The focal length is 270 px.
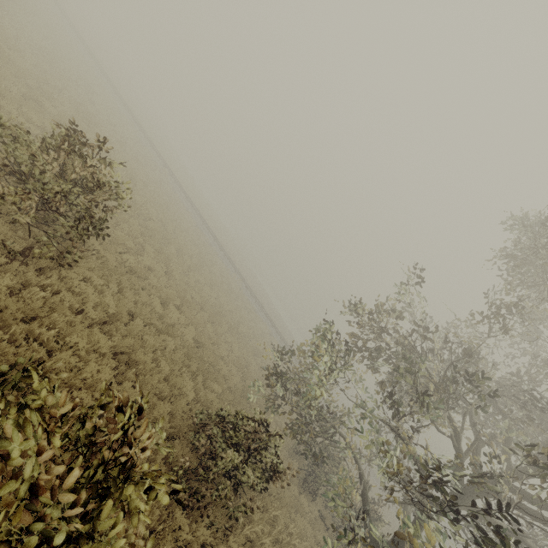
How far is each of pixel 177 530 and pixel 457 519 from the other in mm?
5374

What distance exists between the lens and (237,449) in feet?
21.8

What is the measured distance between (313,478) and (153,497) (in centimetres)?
1385

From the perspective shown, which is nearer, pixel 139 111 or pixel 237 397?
pixel 237 397

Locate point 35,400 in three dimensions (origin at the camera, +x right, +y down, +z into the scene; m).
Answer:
(-2.54, 1.34, 2.91)

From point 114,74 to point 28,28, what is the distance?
86.3 ft

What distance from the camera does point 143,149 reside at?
25.7 m

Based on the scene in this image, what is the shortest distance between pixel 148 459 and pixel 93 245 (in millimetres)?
7089

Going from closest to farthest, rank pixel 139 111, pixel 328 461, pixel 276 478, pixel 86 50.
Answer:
pixel 276 478 → pixel 328 461 → pixel 86 50 → pixel 139 111

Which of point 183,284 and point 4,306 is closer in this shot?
point 4,306

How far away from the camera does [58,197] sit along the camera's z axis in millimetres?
5832

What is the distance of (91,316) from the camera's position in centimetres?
729

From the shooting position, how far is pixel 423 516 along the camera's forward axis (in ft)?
18.9

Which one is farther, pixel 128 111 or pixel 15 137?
pixel 128 111

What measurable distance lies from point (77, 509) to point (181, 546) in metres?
5.99

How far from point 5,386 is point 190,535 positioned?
18.9ft

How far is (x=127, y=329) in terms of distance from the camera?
8.53m

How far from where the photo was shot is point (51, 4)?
26.1 m

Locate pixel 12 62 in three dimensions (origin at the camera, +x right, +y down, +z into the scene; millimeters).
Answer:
(-11419, -9214, 11961)

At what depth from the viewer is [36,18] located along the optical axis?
18828mm

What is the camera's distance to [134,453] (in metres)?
2.74

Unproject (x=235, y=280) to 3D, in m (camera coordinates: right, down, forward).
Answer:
(-4.10, 0.69, 29.47)

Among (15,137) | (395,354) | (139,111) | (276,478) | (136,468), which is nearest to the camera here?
(136,468)
